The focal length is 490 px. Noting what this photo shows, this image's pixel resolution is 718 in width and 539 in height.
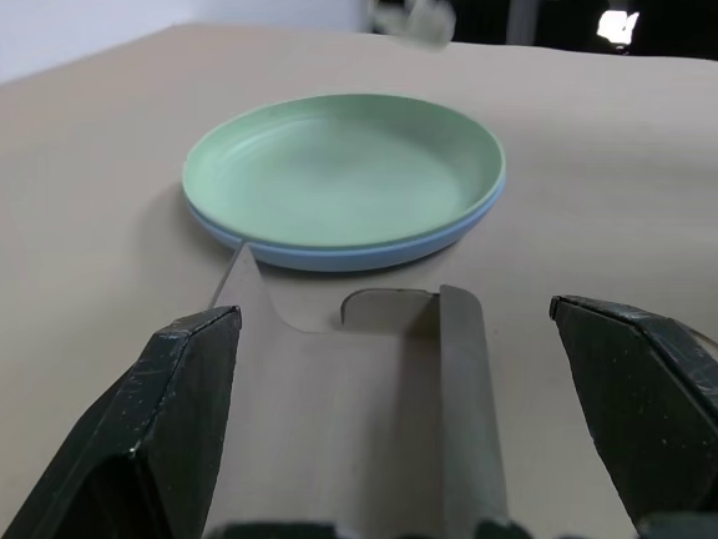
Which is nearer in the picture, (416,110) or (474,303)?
(474,303)

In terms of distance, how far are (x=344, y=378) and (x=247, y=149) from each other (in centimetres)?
20.4

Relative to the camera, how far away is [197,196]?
272 mm

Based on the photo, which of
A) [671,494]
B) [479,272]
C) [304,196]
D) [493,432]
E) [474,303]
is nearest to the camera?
[671,494]

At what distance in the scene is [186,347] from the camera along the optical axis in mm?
75

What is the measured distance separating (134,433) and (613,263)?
24.4cm

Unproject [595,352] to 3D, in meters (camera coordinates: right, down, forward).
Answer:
(0.042, 0.015, 0.089)

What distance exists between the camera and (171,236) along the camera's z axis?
0.273 metres

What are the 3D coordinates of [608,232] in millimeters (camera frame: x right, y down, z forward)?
(135, -20, 268)

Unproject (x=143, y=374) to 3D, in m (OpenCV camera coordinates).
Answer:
(-0.030, 0.015, 0.068)

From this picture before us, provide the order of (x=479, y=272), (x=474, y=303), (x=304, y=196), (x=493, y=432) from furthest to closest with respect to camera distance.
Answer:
(x=304, y=196) > (x=479, y=272) > (x=474, y=303) > (x=493, y=432)

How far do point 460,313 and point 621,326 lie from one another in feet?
0.319

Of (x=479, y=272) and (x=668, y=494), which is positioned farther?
(x=479, y=272)

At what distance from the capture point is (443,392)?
0.499 ft

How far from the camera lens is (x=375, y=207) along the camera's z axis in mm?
286

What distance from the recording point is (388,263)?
0.237 m

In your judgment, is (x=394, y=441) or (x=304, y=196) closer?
(x=394, y=441)

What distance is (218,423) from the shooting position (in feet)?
0.280

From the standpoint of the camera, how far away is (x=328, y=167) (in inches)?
12.82

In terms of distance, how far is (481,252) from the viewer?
25.5 cm

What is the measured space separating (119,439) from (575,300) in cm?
8.3

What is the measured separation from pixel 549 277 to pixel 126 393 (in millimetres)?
213

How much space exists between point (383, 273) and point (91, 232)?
0.169 meters
